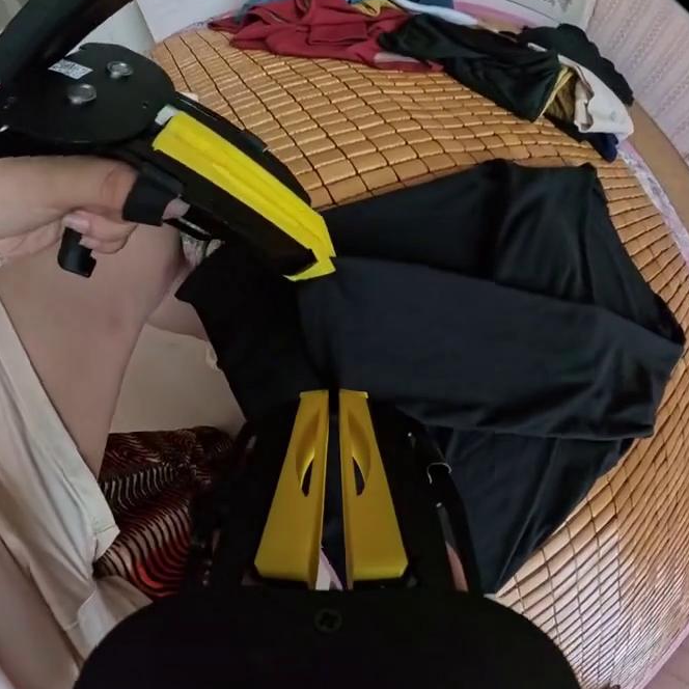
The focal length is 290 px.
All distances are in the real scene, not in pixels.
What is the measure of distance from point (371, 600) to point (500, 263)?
0.765ft

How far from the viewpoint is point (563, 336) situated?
19.2 centimetres

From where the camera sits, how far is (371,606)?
3.9cm

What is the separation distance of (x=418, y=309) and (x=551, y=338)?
11.0cm

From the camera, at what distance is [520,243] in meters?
0.21

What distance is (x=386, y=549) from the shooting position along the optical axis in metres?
0.06

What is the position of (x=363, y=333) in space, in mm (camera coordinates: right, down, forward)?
(12, -7, 184)

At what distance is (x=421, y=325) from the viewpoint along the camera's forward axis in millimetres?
188

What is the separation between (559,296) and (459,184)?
0.412ft

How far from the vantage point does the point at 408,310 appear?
18.9cm

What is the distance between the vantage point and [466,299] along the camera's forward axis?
0.636 ft

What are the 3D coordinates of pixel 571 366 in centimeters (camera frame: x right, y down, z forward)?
(17.7, 1.0, 18.8)

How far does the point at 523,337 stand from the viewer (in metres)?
0.19

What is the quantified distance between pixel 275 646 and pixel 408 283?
0.19 m

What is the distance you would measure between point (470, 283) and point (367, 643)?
20.9cm

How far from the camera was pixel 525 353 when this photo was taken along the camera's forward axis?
18.9 cm

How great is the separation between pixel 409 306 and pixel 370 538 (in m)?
0.15

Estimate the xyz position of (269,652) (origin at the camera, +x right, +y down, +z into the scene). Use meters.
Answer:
(-0.012, 0.051, 0.029)
